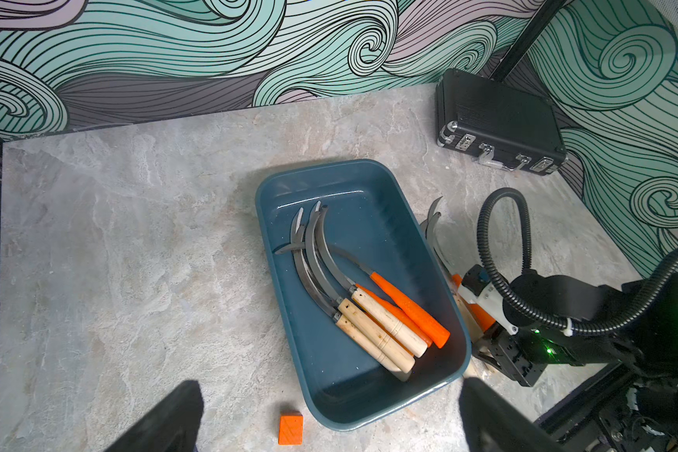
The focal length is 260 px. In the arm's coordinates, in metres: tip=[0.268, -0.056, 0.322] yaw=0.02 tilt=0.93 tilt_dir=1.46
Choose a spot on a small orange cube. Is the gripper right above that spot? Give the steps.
Small orange cube: pixel (292, 422)
Where the gripper would land: (292, 375)
Offset right in the picture: about 0.001 m
Offset up in the picture: about -0.050 m
Picture right, in the arm's axes = (cos(yaw), sin(yaw)) = (cos(0.02), sin(0.02)) = (1.000, 0.020)
Picture up, in the arm's axes = (-sin(yaw), cos(yaw)) = (-0.020, 1.000)
Move = offset right * picture right + offset up * picture up = 0.001 * (1.000, 0.020) + (-0.050) * (-0.020, 1.000) = (0.002, -0.050) m
Goal = tip + move = (0.268, -0.056) + (0.002, -0.050) = (0.270, -0.106) m
Distance to move = sqrt(0.002^2 + (-0.050)^2) = 0.050 m
Lined up (within 0.02 m)? 0.050 >= 0.02, so no
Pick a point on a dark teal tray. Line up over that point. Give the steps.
Dark teal tray: pixel (352, 392)
Where the gripper would land: (292, 375)
Offset right in the picture: about 0.086 m
Offset up in the picture: about -0.021 m
Picture right, in the arm's axes = (cos(yaw), sin(yaw)) = (cos(0.02), sin(0.02)) = (1.000, 0.020)
Picture up, in the arm's axes = (-sin(yaw), cos(yaw)) = (-0.020, 1.000)
Move = offset right * picture right + offset up * picture up = 0.086 * (1.000, 0.020) + (-0.021) * (-0.020, 1.000) = (0.086, -0.019) m
Goal = tip + move = (0.268, -0.056) + (0.086, -0.019) = (0.354, -0.075) m
Distance to move = sqrt(0.086^2 + (-0.019)^2) = 0.088 m
Lined up already (within 0.02 m)? 0.088 >= 0.02, so no
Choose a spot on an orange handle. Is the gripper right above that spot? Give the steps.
Orange handle: pixel (419, 315)
Where the gripper would land: (292, 375)
Offset right in the picture: about 0.192 m
Offset up in the picture: about 0.078 m
Picture right, in the arm's axes = (cos(yaw), sin(yaw)) = (cos(0.02), sin(0.02)) = (1.000, 0.020)
Picture up, in the arm's axes = (-sin(yaw), cos(yaw)) = (-0.020, 1.000)
Move = offset right * picture right + offset up * picture up = 0.192 * (1.000, 0.020) + 0.078 * (-0.020, 1.000) = (0.190, 0.082) m
Goal = tip + move = (0.268, -0.056) + (0.190, 0.082) = (0.458, 0.026) m
Distance to move = sqrt(0.190^2 + 0.082^2) = 0.207 m
Lined up (within 0.02 m)? 0.207 >= 0.02, so no
